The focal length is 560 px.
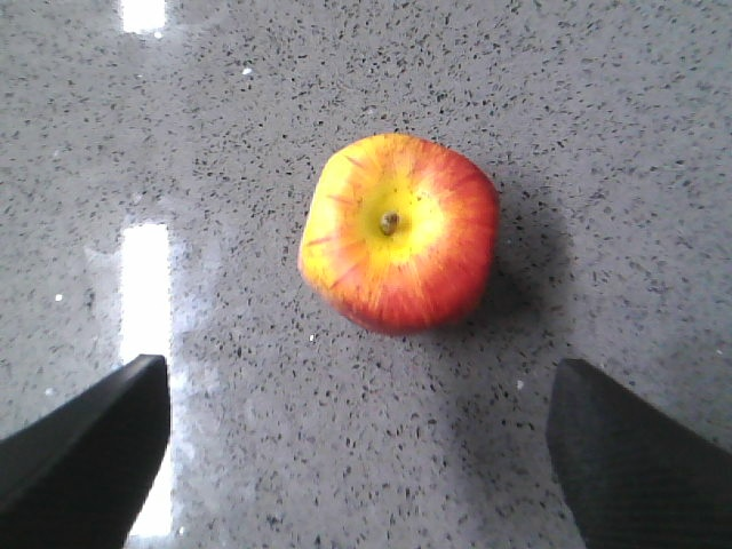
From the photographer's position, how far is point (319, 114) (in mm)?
260

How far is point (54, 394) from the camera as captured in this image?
247 mm

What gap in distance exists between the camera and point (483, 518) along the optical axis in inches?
8.58

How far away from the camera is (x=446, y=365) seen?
231 millimetres

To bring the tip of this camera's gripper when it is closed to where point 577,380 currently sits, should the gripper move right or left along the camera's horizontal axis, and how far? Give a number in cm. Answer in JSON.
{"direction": "right", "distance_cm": 4.0}

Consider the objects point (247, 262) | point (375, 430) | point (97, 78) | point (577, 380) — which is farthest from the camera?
point (97, 78)

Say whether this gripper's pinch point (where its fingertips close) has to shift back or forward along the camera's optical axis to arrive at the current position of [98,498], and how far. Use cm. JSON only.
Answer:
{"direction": "back", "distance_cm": 4.1}

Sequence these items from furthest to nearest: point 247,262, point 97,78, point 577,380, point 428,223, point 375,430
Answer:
point 97,78 > point 247,262 > point 375,430 > point 428,223 > point 577,380

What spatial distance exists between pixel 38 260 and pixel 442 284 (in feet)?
0.641

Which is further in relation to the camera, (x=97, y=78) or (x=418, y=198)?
(x=97, y=78)

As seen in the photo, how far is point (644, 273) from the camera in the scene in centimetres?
22.9

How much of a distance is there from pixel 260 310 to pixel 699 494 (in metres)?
0.194

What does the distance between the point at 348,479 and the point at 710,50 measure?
23.8 cm

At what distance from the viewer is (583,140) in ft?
0.798

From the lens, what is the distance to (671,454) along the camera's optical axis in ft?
0.269

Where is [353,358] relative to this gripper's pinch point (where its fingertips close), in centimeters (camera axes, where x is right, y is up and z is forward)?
(-0.4, -1.3, 11.6)

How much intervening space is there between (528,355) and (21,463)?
0.622 feet

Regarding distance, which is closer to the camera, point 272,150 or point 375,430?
point 375,430

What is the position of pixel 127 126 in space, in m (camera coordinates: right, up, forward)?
(-0.113, 0.062, 0.270)

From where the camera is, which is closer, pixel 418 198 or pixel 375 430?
pixel 418 198

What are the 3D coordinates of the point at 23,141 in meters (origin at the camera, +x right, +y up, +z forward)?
(-0.165, 0.055, 0.275)

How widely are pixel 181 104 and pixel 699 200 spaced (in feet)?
0.763

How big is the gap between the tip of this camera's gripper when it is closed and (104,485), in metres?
0.054

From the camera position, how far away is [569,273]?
0.763 feet

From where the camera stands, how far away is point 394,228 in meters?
0.178

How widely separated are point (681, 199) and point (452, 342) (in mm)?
111

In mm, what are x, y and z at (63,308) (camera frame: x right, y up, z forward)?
(-135, -24, 255)
